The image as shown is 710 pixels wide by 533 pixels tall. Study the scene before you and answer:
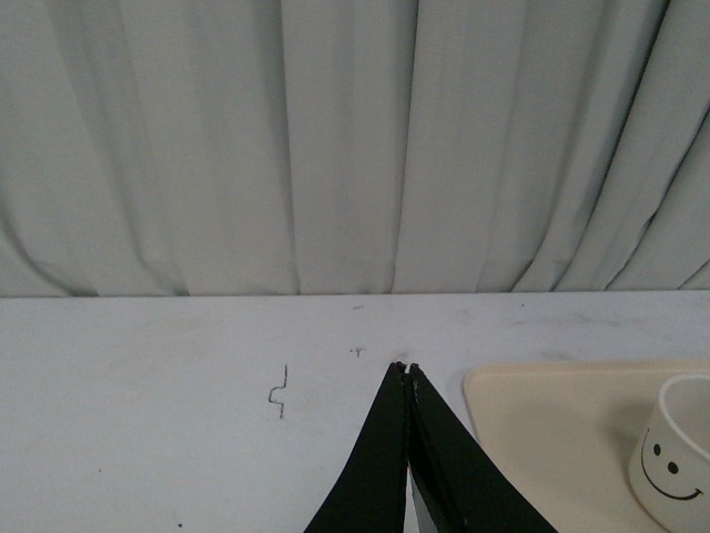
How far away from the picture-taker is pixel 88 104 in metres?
0.42

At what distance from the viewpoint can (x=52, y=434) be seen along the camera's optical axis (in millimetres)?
394

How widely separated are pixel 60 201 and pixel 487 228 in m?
0.48

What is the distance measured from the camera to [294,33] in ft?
1.28

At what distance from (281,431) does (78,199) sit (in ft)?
1.09

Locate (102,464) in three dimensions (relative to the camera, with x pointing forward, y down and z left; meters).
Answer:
(0.367, 0.160, 0.211)

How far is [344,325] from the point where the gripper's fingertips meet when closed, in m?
0.43

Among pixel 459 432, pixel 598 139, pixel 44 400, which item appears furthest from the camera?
pixel 598 139

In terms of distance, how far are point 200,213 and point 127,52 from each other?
0.17 meters

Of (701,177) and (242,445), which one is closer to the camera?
(242,445)

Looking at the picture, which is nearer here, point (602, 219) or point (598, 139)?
point (598, 139)

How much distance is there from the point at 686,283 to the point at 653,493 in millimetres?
389

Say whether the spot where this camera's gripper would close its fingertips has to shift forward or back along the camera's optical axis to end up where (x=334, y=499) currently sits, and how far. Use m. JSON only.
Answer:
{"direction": "back", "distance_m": 0.039}

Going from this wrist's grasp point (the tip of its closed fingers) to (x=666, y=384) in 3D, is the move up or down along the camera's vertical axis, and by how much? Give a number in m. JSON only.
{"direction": "down", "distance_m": 0.062}

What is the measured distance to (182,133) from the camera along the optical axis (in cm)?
43.5

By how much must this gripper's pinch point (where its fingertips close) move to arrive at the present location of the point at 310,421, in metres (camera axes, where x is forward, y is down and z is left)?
(0.308, 0.116, 0.050)

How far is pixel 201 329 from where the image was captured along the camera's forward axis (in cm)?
52.5

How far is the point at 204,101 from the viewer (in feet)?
1.38

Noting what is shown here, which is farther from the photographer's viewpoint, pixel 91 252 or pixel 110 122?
pixel 91 252

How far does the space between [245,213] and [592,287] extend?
46.1cm

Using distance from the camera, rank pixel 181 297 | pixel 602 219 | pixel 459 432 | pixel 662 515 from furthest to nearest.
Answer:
1. pixel 181 297
2. pixel 602 219
3. pixel 662 515
4. pixel 459 432

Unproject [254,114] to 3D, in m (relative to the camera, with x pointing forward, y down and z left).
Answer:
(0.436, -0.156, 0.099)

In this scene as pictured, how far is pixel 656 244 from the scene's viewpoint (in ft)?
1.77

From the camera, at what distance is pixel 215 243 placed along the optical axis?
1.707 ft

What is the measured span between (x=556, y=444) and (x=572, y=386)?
0.268 feet

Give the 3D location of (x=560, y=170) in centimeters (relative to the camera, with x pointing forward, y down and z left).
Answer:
(48.2, -11.2, -22.6)

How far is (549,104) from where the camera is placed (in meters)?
0.44
